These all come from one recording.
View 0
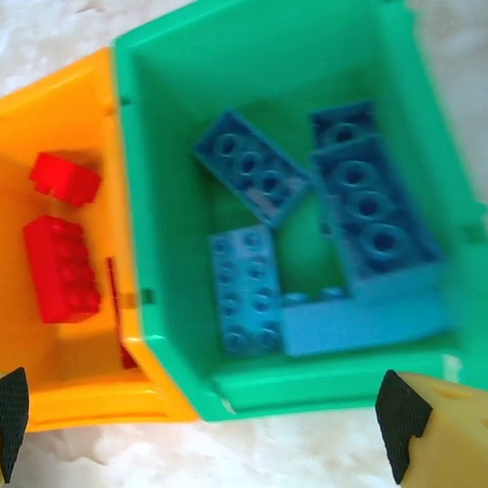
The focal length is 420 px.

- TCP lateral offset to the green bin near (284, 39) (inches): 1.6 right
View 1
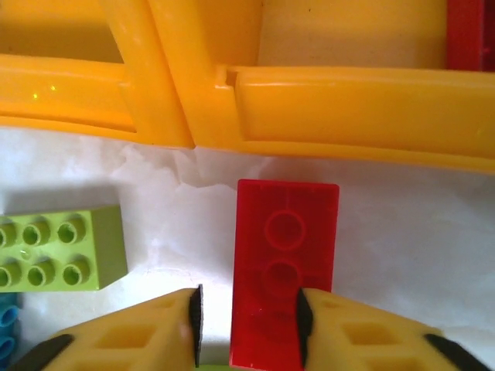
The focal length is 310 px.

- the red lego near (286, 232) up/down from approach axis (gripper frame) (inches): 0.7 up
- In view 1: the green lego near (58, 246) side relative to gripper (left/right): left
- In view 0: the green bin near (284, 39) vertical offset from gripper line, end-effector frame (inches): 2.8 up
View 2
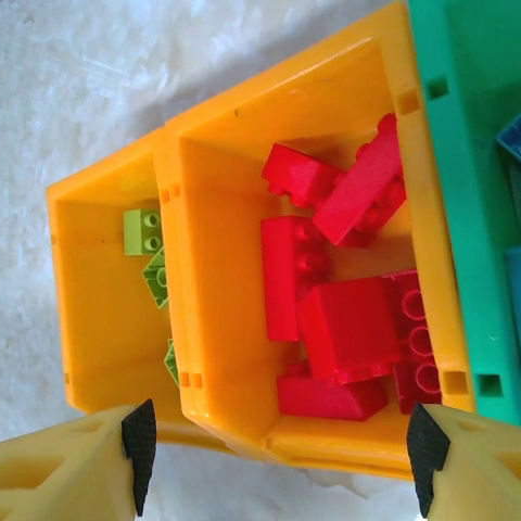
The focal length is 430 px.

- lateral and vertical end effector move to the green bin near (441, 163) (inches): 1.9 right and 1.7 up
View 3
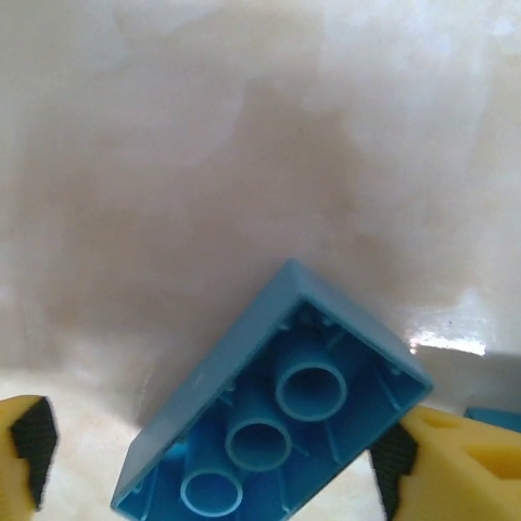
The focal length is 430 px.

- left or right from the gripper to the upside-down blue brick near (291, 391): right
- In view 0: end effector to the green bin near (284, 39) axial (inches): 5.9
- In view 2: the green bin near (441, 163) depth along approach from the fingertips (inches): 2.4
